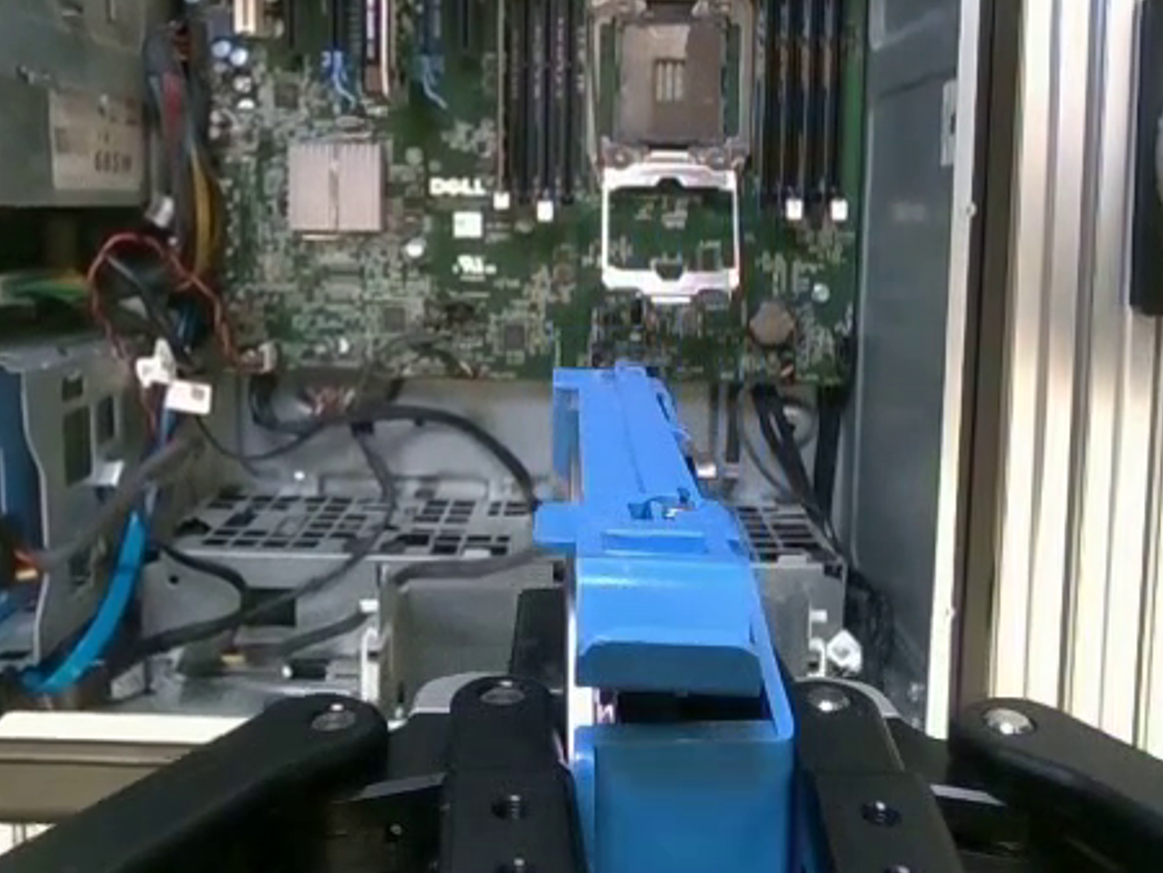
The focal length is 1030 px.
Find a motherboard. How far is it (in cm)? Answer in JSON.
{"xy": [528, 6], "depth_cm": 48.0}
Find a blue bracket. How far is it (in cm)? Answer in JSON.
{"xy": [683, 796], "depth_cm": 10.1}
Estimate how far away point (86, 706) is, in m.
0.373
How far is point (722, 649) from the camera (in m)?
0.105
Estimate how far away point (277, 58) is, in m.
0.488
